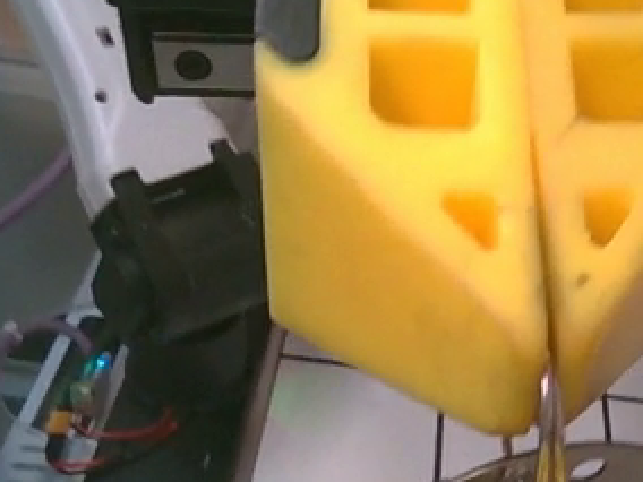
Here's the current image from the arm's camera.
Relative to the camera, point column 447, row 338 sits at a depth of 0.08 m.
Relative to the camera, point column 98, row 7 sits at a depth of 0.42 m.
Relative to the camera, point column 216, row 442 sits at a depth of 0.48 m.
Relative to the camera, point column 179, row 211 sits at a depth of 0.41 m.
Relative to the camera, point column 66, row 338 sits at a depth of 0.54 m.
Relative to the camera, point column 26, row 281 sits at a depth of 0.58 m.
